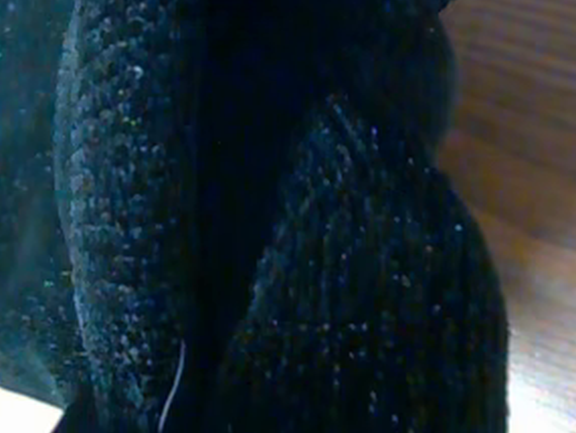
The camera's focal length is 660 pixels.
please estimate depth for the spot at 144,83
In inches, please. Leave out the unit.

3

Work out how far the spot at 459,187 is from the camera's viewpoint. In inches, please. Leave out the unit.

11

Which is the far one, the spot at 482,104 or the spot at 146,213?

spot at 482,104

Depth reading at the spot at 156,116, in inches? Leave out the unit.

3

